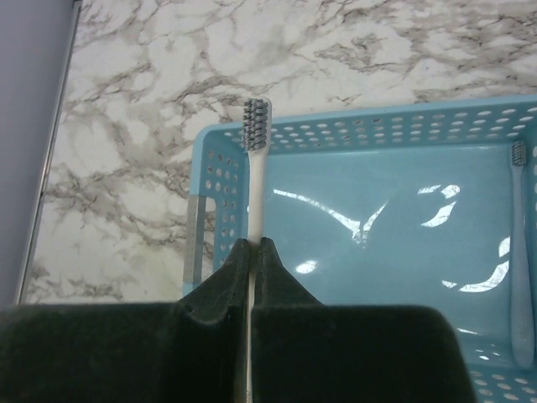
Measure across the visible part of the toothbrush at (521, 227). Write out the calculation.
Physical span ≈ 18.5 cm
Endpoints: (520, 141), (523, 367)
Apparent span = √((523 - 520)² + (367 - 141)²) = 226 px
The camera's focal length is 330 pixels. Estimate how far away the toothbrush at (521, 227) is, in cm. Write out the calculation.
Depth = focal length × physical span / apparent span = 330 × 18.5 / 226 = 27.0 cm
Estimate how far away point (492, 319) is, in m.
0.276
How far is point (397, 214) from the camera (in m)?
0.313
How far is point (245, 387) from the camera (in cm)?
7.5
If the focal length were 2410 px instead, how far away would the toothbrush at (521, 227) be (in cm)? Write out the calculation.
Depth = focal length × physical span / apparent span = 2410 × 18.5 / 226 = 197.3 cm
